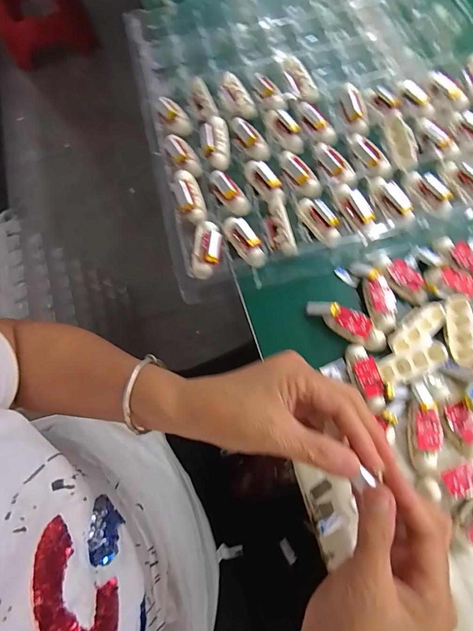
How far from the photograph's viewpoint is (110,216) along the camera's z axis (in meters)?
1.427

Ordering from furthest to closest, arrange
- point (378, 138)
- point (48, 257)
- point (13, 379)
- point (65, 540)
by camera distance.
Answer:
point (48, 257) → point (378, 138) → point (13, 379) → point (65, 540)

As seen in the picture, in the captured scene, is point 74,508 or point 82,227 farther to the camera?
point 82,227

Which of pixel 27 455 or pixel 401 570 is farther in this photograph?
pixel 27 455

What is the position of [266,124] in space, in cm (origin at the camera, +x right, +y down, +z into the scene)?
(4.0, -24.1, 44.6)

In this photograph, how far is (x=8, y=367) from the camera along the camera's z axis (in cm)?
29.7

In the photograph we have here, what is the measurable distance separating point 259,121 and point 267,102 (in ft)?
0.077

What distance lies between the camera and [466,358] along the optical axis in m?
0.321

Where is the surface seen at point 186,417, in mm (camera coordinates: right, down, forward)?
(-33, 69, 247)

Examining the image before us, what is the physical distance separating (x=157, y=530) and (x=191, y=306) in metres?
0.863

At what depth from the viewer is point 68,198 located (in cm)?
144.4

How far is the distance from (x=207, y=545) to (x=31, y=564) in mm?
233

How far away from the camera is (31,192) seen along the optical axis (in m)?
1.484

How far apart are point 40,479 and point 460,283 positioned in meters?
0.404

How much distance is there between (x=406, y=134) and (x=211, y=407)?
1.267 ft

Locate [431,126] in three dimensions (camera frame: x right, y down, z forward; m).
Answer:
(0.234, -0.226, 0.412)

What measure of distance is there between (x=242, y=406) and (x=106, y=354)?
0.452 feet

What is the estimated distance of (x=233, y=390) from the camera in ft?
0.791

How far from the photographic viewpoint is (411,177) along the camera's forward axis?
15.83 inches

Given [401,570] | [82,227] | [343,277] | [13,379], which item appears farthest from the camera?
[82,227]

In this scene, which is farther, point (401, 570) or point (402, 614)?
point (401, 570)

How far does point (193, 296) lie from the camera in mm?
389

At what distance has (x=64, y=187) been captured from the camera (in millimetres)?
1453
